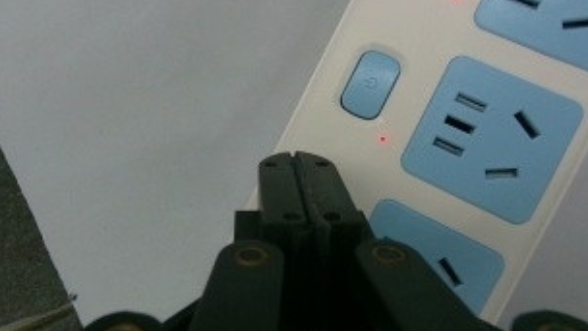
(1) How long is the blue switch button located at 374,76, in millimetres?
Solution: Best guess, 18 mm.
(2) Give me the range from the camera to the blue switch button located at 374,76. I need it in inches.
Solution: Depth: 4 in.
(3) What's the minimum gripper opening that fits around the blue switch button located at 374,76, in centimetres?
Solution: It measures about 1 cm.
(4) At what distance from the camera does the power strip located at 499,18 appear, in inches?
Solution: 4 in or so.
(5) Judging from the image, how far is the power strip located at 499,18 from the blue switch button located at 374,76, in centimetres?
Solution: Roughly 3 cm in a straight line.
